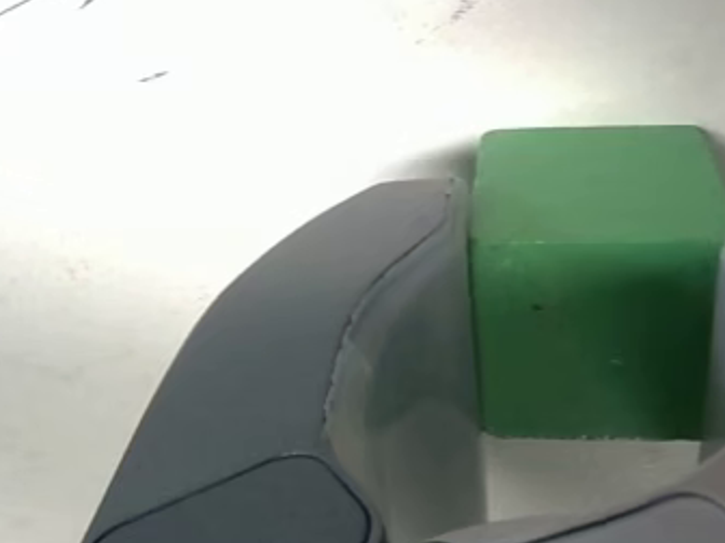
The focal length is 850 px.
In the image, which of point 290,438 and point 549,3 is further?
point 549,3

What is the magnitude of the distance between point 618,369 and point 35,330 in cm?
13.9

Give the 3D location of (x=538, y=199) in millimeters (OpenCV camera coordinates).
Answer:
(26, -11, 125)

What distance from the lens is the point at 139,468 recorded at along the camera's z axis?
81mm

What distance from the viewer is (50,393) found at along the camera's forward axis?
0.700 feet

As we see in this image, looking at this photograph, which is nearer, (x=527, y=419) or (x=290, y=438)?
(x=290, y=438)

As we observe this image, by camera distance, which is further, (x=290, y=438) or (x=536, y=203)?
(x=536, y=203)

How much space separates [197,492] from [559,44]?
101mm

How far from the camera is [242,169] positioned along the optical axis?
168mm

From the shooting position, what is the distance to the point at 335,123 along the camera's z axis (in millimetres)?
159

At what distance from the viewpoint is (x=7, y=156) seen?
6.96 inches

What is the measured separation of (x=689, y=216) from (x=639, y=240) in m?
0.010

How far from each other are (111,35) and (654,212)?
0.102 metres

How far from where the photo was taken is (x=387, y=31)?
0.483 feet

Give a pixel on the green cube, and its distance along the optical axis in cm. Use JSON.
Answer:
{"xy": [594, 285], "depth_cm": 11.4}

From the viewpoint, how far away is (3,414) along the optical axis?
0.221 m

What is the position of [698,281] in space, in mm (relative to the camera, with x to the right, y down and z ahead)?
(46, 1, 111)

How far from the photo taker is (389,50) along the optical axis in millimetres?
149
